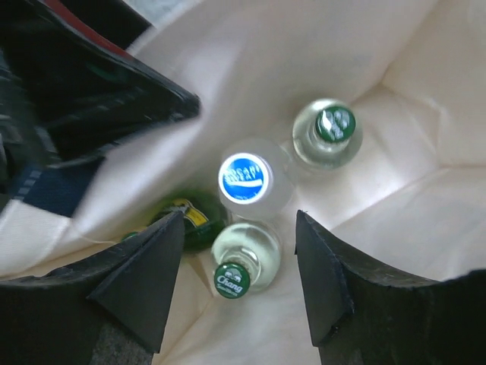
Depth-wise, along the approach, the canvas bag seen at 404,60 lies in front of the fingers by 18.2 cm.
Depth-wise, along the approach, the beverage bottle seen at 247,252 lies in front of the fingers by 2.7 cm.
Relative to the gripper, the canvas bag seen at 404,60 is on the right.
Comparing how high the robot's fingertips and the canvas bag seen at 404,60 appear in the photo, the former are lower.
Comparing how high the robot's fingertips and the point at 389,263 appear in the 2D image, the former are higher.
